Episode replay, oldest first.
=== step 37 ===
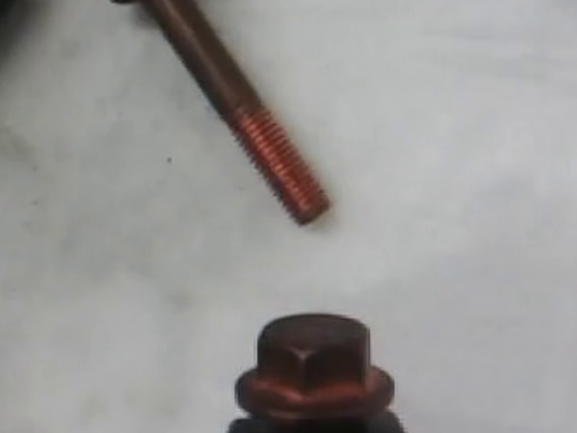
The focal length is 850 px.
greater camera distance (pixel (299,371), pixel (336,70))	Pixel (336,70)
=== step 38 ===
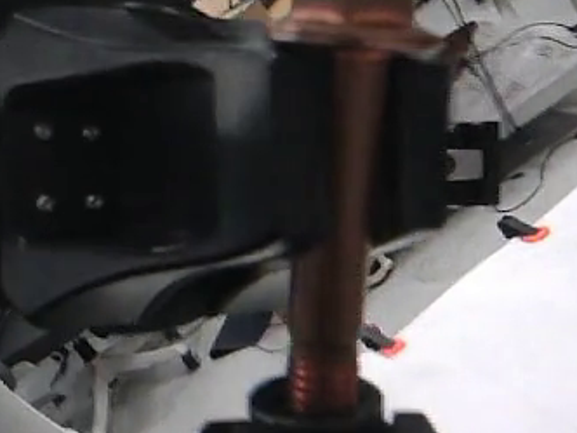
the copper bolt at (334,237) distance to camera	9.9 centimeters
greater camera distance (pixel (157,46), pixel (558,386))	Pixel (558,386)
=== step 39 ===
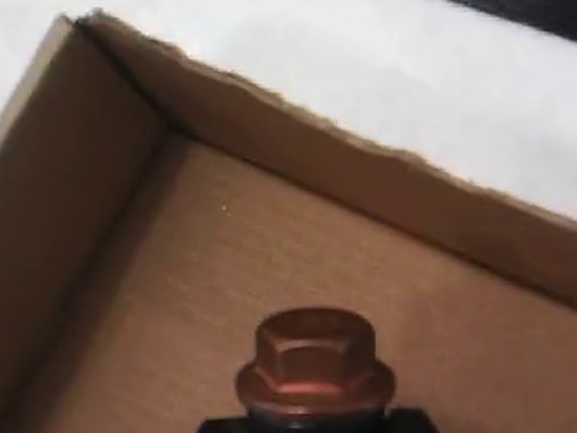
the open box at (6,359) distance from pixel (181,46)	8.5 centimeters
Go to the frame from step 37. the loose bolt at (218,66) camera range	17.9 centimeters
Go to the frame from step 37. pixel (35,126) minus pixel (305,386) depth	9.5 centimeters
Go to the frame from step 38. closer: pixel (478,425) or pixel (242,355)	Pixel (478,425)
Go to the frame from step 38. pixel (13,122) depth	13.4 centimeters
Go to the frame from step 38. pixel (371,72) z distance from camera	9.6 centimeters
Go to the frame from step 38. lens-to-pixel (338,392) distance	10.3 centimeters
